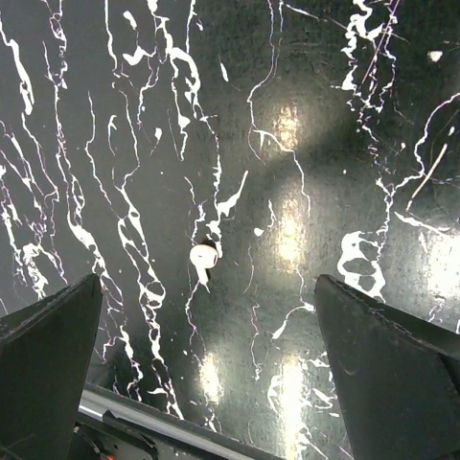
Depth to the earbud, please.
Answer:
About 0.248 m from the camera.
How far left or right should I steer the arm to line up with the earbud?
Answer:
It's 0.003 m left.
